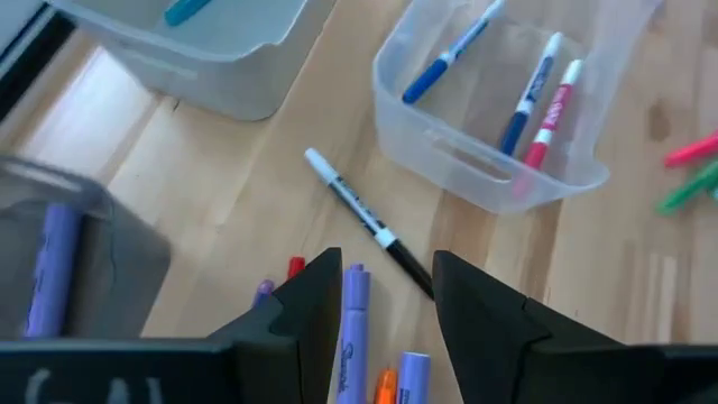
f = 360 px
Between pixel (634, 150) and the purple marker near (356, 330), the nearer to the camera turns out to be the purple marker near (356, 330).
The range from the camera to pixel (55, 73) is 0.277 m.
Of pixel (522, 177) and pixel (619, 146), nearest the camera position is pixel (522, 177).
